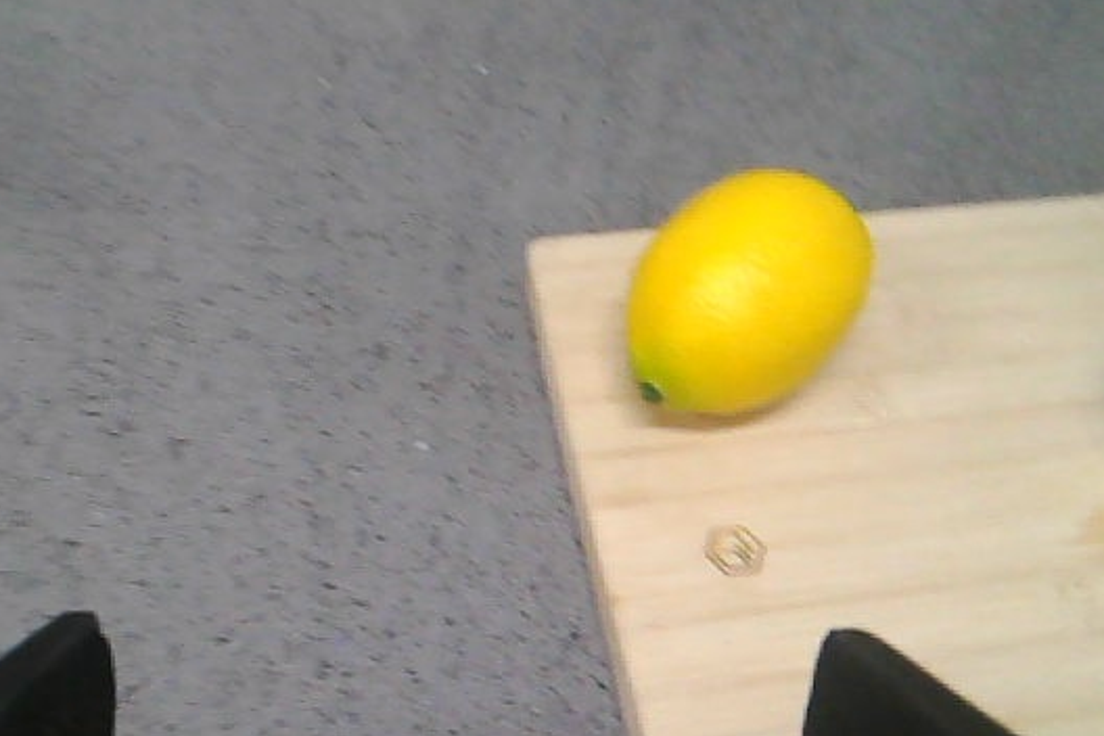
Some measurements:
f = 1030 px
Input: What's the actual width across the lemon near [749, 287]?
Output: 6.9 cm
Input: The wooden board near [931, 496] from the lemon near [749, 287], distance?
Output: 9.2 cm
